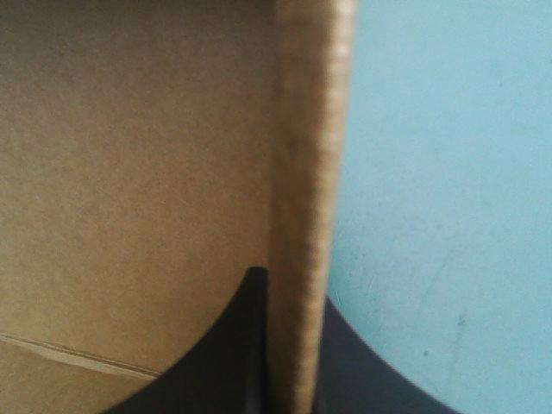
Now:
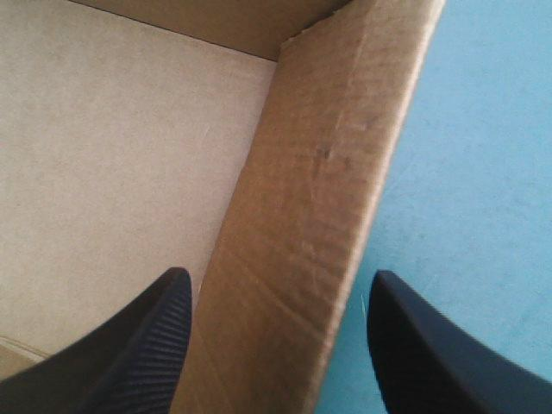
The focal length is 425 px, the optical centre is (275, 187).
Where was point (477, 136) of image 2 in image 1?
[388, 197]
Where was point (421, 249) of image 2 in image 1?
[368, 263]
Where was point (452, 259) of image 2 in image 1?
[386, 265]
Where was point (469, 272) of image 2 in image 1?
[396, 271]
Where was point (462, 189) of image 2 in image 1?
[385, 226]
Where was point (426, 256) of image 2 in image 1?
[371, 266]
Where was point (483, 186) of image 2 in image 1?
[395, 223]
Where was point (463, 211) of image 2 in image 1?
[387, 238]
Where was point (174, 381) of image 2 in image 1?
on the gripper
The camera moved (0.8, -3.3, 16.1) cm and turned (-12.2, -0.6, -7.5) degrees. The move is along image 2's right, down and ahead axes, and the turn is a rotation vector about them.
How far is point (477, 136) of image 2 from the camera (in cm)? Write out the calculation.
In image 1: (388, 197)
Lens distortion: small
With the camera's turn undone = (388, 197) rotated by (12.2, 0.6, 7.5) degrees = (398, 121)
Parallax in x = 398 - 477 = -79 px
Pixels from centre = 398 - 275 = 123 px
Depth = (focal length × move right - pixels from centre × move ahead) / parallax = (425 × 0.8 - 123 × 16.1) / (-79) = (340 - 1980.3) / (-79) = -1640.3 / (-79) = 20.8 cm
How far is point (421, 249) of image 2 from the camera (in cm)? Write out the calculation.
In image 1: (368, 263)
Lens distortion: small
With the camera's turn undone = (368, 263) rotated by (12.2, 0.6, 7.5) degrees = (366, 184)
Parallax in y = 184 - 249 = -65 px
Pixels from centre = 184 - 187 = -3 px
Depth = (focal length × move down - pixels from centre × move ahead) / parallax = (425 × (-3.3) - (-3) × 16.1) / (-65) = (-1402.5 - (-48.3)) / (-65) = -1354.2 / (-65) = 20.8 cm
